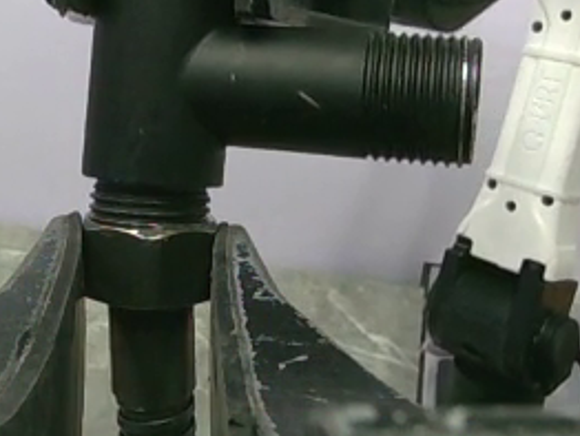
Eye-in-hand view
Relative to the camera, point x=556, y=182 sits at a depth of 53.4 cm.
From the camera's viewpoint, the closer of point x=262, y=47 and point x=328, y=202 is point x=262, y=47.
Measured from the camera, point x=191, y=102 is 13.1 cm away.
